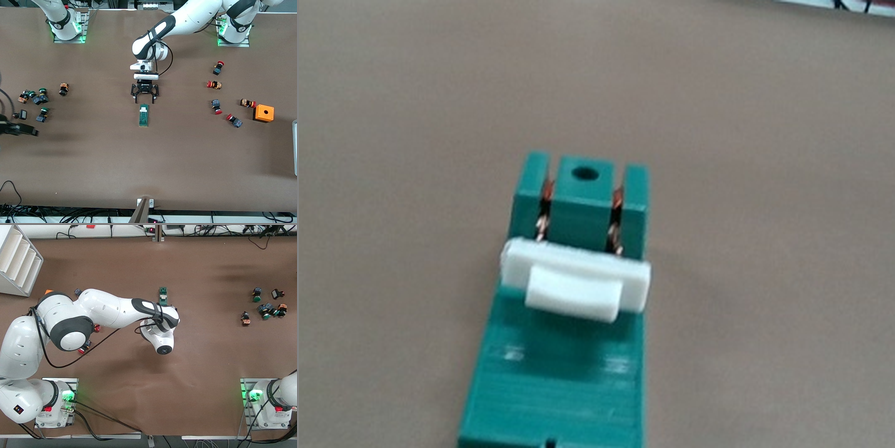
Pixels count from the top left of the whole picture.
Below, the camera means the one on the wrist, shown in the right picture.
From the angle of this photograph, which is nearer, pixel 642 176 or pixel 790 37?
pixel 642 176

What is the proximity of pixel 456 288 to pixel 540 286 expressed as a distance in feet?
0.251

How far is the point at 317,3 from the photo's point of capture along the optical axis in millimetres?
431

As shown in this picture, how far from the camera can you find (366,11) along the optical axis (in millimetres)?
433

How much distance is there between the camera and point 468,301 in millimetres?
215

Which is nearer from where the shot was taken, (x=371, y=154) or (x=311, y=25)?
(x=371, y=154)

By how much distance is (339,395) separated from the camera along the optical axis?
0.178 metres

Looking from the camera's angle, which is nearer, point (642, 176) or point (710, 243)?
point (642, 176)

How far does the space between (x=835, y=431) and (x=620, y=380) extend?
0.075m

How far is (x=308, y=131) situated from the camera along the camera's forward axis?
11.59 inches

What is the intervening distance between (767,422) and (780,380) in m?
0.019

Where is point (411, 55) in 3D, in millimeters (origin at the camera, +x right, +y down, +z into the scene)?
(-108, -98, 378)

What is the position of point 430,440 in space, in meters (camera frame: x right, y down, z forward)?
(-0.044, 0.058, 0.170)

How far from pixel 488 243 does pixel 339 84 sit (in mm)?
156

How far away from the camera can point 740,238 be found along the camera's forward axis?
0.265m

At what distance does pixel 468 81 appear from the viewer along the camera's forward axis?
1.178 feet

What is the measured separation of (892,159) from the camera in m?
0.342
